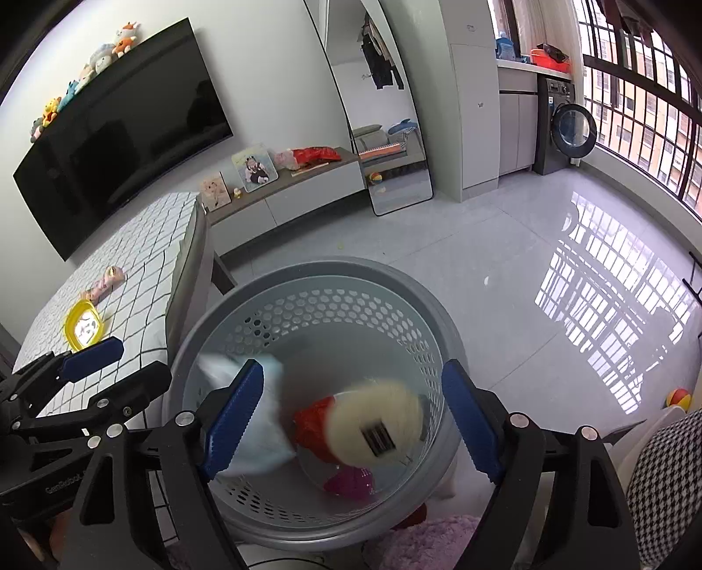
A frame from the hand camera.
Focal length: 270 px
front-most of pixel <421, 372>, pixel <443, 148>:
pixel <421, 372>
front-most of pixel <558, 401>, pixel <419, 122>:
pixel <558, 401>
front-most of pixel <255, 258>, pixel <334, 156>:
pixel <334, 156>
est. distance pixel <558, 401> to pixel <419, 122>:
1.56 metres
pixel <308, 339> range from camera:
0.34 metres
